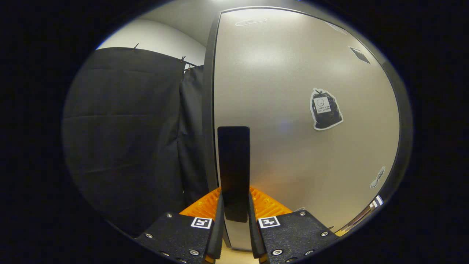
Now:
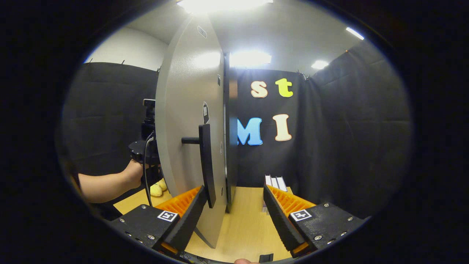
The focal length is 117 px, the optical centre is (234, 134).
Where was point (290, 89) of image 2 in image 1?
hidden
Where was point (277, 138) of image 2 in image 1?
hidden
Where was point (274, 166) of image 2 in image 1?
hidden
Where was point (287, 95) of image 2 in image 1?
hidden
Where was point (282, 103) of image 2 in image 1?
hidden
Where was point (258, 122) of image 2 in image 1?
hidden
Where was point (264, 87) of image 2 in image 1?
hidden
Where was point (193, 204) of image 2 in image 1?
on the gripper
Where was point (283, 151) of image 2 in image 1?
hidden
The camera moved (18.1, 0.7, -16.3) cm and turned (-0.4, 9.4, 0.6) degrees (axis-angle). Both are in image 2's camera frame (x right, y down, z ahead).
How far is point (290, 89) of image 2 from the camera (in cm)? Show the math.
Match in image 1: hidden, so can't triangulate
Depth by eye ~ 122.2 cm
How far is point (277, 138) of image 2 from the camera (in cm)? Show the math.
Match in image 1: hidden, so can't triangulate
Depth by eye ~ 114.3 cm
